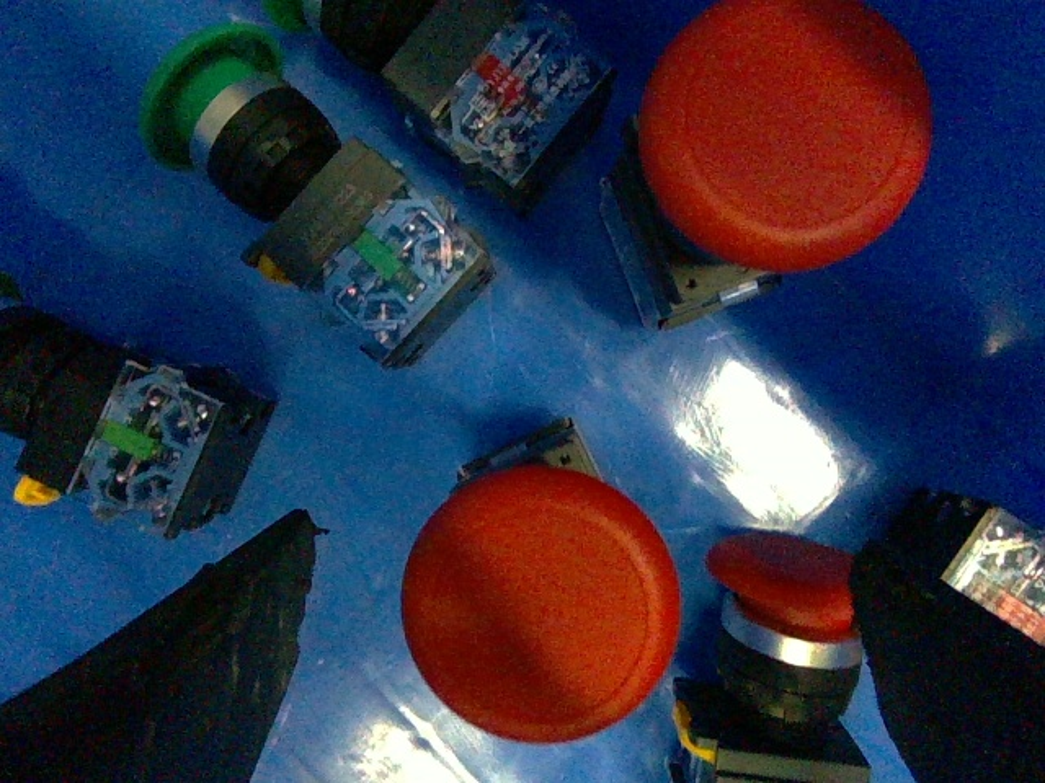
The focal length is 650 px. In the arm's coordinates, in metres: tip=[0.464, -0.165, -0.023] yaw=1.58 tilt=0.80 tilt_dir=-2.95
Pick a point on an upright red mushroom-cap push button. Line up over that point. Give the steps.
Upright red mushroom-cap push button: pixel (539, 599)
Spot straight below the gripper: (578, 538)
Error right in the image ~ -0.004 m
Error up in the image ~ -0.008 m
Image right, in the arm's axes = (cos(yaw), sin(yaw)) = (cos(1.58), sin(1.58)) = (-0.009, 1.000)
Image up, in the arm's axes = (-sin(yaw), cos(yaw)) = (-1.000, -0.009)
Move = error right * image right + error up * image up = -0.004 * (-0.009, 1.000) + (-0.008) * (-1.000, -0.009) = (0.008, -0.004) m
Target = tip + move = (0.464, -0.165) + (0.008, -0.004) = (0.472, -0.169) m
Distance to move = sqrt(0.008**2 + (-0.004)**2) = 0.009 m
Lined up before the move (within 0.02 m)? 0.009 < 0.02, so yes
